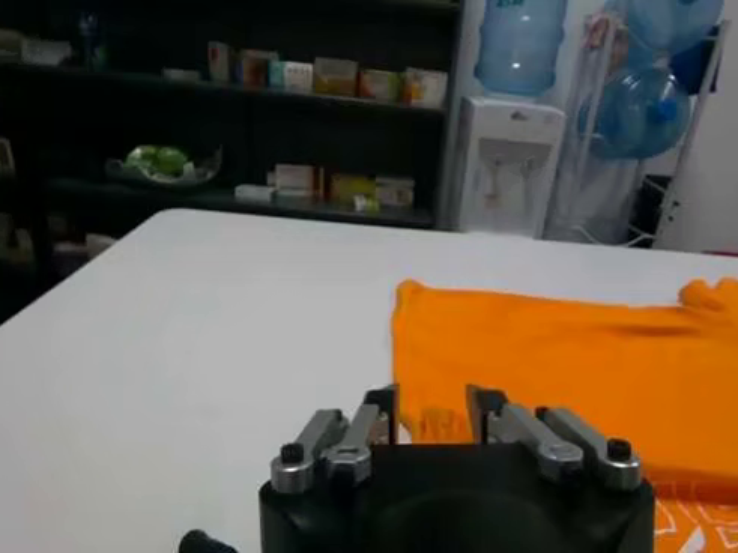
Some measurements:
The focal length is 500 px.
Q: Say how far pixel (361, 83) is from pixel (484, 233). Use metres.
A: 0.68 m
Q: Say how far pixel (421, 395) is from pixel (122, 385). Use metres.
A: 0.20 m
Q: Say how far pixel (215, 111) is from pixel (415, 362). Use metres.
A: 1.76 m
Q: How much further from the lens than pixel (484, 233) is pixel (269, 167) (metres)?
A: 0.32 m
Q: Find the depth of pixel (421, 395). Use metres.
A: 0.35 m
